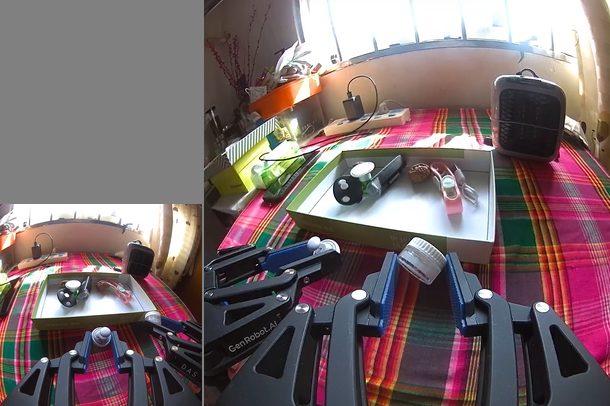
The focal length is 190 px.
Of pixel (331, 276) and the small jar seen at (420, 264), the one farther from the camera is pixel (331, 276).
In the comparison between pixel (331, 116) and pixel (330, 141), the closer to the camera is pixel (330, 141).
Judging by eye, pixel (419, 260) is 0.107 metres from the camera.
The estimated depth of pixel (503, 124) from the camera is 0.241 metres.
When pixel (292, 266) and the pale wall seen at (437, 81) are compared by distance to the camera, the closer is pixel (292, 266).
Relative to the camera, pixel (522, 124) sits at a depth of 0.224 metres.
